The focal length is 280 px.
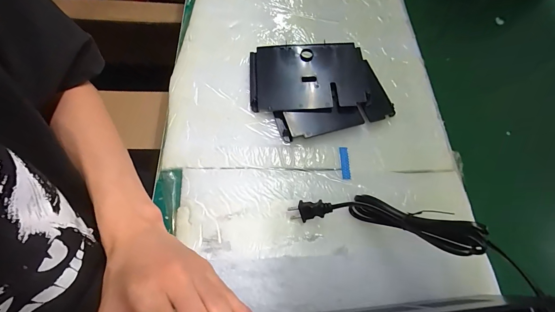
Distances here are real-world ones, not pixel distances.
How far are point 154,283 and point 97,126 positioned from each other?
0.200 metres

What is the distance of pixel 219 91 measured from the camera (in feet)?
1.456

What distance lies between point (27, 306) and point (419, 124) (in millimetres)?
515

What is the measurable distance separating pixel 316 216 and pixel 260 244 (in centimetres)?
7.9

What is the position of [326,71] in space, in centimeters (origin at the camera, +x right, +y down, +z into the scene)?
(7.8, -13.5, 44.5)

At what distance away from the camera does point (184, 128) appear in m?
0.415

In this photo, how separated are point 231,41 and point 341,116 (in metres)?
0.240

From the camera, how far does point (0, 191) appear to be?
188mm

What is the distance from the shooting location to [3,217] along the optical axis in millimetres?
196

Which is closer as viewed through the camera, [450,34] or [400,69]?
[400,69]

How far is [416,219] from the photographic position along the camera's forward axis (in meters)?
0.309

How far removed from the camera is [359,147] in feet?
1.346

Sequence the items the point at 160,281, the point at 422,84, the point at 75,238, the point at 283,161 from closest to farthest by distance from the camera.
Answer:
1. the point at 160,281
2. the point at 75,238
3. the point at 283,161
4. the point at 422,84

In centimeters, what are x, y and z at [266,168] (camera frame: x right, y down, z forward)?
(-1.5, 1.7, 39.3)

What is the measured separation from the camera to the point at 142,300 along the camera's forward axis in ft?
0.615

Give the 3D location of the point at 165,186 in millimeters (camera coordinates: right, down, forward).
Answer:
(-153, 42, 382)

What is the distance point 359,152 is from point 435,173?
11.2 centimetres

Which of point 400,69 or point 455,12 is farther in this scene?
point 455,12

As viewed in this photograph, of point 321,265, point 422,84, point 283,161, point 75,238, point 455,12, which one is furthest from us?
point 455,12

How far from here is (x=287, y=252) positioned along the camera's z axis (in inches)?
13.73

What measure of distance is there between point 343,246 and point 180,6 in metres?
0.983

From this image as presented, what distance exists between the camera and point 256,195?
375 millimetres

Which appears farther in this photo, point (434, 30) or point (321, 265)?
point (434, 30)
